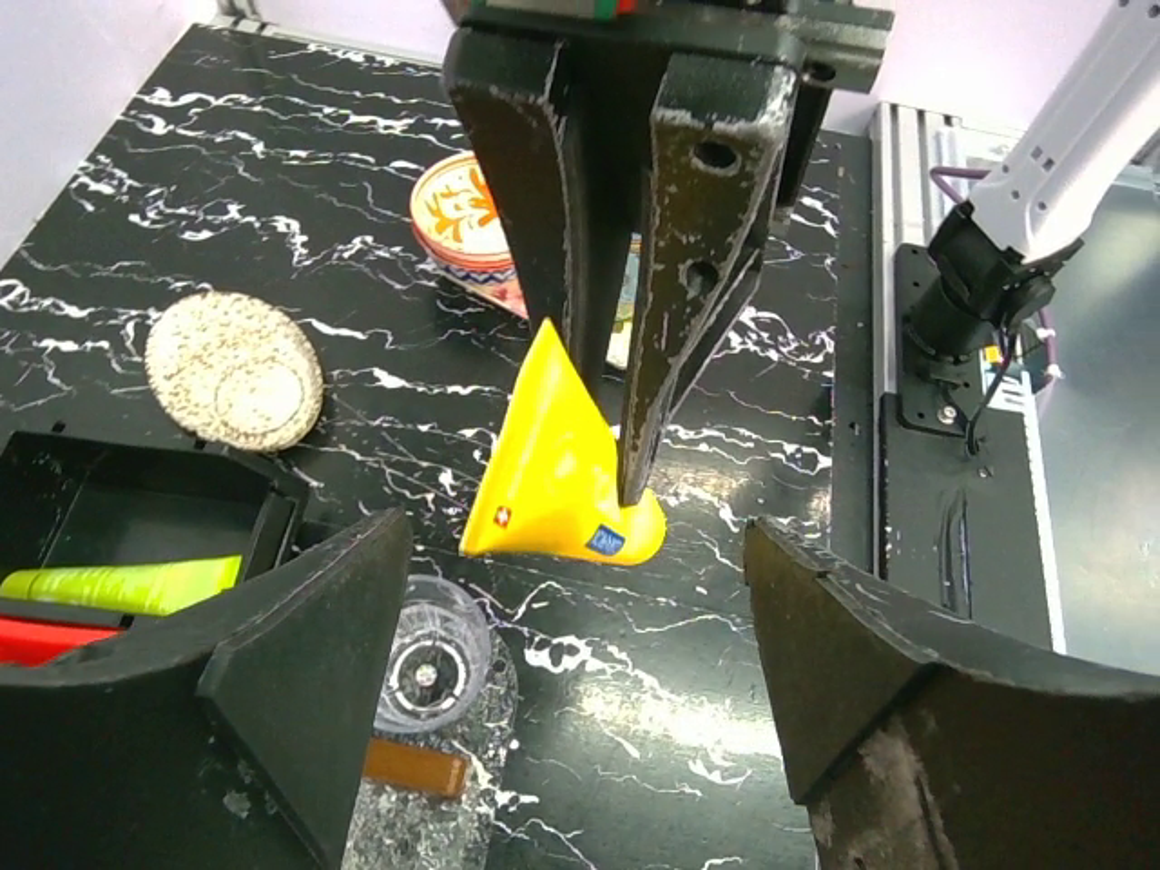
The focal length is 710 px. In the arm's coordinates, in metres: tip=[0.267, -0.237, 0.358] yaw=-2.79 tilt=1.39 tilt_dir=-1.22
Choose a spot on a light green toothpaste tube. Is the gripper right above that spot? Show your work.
Light green toothpaste tube: at (151, 589)
Spot straight below the gripper: (549, 743)
Gap right in the image ≈ -0.249 m
Gap up in the image ≈ 0.075 m
Image right, in the arm's axes = (cos(yaw), sin(yaw)) = (cos(-2.79), sin(-2.79)) = (-0.939, -0.344)
Image up, in the arm's axes = (-sin(yaw), cos(yaw)) = (0.344, -0.939)
Move = gap right · image right + gap up · image up = -0.249 · (-0.939, -0.344) + 0.075 · (0.344, -0.939) = (0.260, 0.015) m
Goal = tip + move = (0.267, -0.237) + (0.260, 0.015) = (0.527, -0.222) m
Distance to move = √(0.260² + 0.015²) = 0.260 m
Lined up (within 0.02 m)? 0.260 ≥ 0.02, so no
